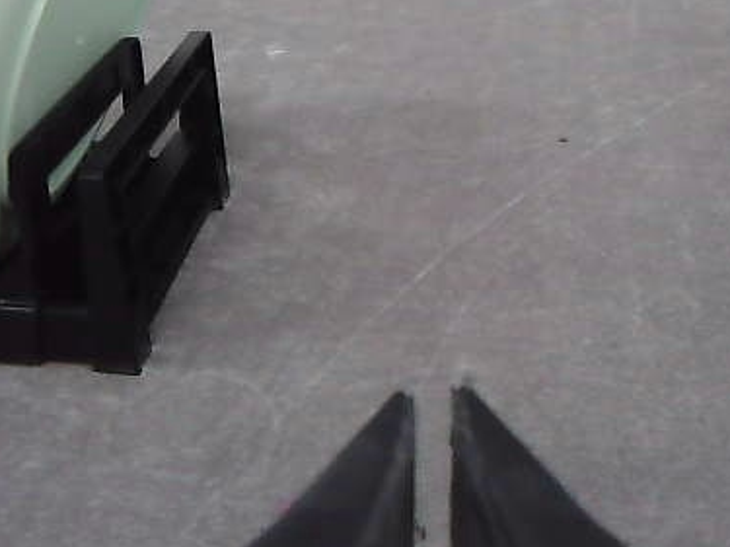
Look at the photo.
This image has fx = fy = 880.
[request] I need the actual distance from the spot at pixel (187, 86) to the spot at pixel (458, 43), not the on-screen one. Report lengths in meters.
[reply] 0.252
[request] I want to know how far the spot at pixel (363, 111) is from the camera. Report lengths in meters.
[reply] 0.461
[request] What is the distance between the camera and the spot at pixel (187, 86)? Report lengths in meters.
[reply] 0.330
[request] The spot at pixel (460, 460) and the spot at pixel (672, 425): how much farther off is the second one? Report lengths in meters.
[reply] 0.176
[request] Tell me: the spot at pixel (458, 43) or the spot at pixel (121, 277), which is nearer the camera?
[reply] spot at pixel (121, 277)
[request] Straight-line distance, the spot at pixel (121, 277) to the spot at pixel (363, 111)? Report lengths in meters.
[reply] 0.211
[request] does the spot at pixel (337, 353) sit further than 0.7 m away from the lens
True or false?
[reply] False
